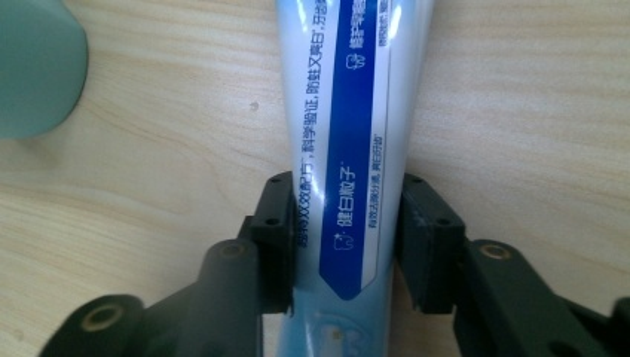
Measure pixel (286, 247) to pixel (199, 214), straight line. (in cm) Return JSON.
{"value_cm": 7.2}

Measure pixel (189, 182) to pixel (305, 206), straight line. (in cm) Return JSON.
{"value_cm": 7.2}

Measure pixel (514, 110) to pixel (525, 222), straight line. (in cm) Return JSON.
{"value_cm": 3.6}

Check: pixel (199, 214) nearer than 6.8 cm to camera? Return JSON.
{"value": false}

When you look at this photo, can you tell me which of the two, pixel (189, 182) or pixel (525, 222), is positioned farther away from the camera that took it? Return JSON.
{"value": "pixel (189, 182)"}

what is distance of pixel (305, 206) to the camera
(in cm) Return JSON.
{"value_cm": 8.0}

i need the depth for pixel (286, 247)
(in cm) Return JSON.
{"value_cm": 7.1}

